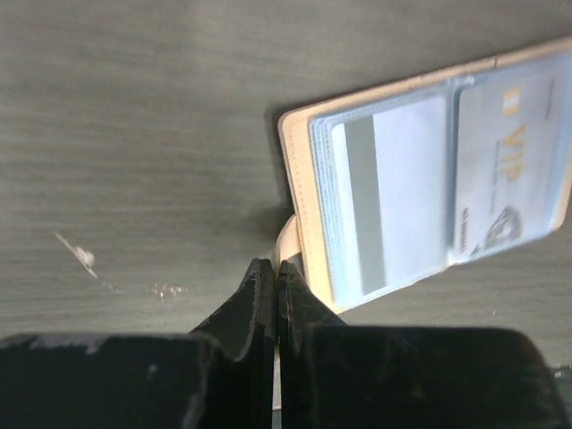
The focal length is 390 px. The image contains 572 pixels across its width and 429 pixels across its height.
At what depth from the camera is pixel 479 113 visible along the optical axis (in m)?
0.172

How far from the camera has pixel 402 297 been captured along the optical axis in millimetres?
213

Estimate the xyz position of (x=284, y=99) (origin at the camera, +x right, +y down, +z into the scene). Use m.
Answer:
(-0.001, -0.044, 0.150)

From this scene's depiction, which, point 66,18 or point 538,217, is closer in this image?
point 66,18

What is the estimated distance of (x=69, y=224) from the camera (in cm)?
14.3

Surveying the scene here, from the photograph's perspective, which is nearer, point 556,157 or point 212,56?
point 212,56

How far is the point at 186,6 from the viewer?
12.8 centimetres

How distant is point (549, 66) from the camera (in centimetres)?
17.6

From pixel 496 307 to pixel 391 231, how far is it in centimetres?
11.8

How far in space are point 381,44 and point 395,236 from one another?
0.273 feet

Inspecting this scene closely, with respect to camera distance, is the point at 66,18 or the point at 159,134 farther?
the point at 159,134

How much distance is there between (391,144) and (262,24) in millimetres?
69

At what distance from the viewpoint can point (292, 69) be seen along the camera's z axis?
0.481ft

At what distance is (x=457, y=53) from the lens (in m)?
0.165

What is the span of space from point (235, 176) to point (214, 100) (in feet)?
0.099

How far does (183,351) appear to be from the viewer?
0.034 metres

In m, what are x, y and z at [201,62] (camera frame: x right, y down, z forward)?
(-0.029, -0.053, 0.136)

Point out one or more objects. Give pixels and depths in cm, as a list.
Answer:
- card holder [303, 182]: 15.5 cm
